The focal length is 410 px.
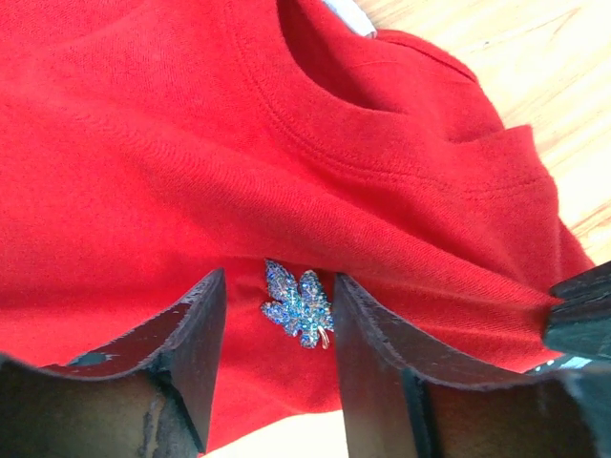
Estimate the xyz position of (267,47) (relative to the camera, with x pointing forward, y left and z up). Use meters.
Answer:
(0.156, 0.015, 0.069)

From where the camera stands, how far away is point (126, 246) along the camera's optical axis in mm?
173

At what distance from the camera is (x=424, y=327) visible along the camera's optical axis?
0.13 m

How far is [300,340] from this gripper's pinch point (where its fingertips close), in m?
0.04

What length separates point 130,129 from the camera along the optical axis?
0.508 feet

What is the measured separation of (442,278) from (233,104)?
0.339 feet

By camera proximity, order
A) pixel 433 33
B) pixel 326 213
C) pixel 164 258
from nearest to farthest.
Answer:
pixel 326 213
pixel 164 258
pixel 433 33

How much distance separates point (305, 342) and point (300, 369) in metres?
0.02

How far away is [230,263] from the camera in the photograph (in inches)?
6.87

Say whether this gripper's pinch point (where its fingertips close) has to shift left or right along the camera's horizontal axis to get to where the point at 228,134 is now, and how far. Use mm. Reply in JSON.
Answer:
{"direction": "left", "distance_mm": 21}

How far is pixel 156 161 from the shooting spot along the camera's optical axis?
15.5cm

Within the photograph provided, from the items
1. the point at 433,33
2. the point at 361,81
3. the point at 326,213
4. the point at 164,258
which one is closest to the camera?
the point at 326,213

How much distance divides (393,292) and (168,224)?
0.10m

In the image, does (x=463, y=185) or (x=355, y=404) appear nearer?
(x=355, y=404)

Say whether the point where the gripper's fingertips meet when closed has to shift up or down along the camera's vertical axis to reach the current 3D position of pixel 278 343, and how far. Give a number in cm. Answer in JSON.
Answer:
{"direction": "down", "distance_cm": 3.2}

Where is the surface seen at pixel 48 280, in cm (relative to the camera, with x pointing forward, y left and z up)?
(17.0, 11.0, -2.2)

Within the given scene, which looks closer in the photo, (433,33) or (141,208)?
(141,208)

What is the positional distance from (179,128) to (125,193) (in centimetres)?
3.5

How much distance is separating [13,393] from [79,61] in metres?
0.16

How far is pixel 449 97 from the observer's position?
156 mm

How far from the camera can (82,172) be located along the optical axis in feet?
0.53

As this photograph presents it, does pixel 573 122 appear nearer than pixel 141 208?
No

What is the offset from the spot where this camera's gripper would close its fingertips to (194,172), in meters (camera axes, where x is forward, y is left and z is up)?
(0.002, 0.031, 0.040)

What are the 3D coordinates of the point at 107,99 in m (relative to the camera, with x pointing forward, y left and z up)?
(0.164, 0.081, 0.053)

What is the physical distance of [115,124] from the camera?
0.15m

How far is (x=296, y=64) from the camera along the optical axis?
154 millimetres

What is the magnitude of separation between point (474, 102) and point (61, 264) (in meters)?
0.18
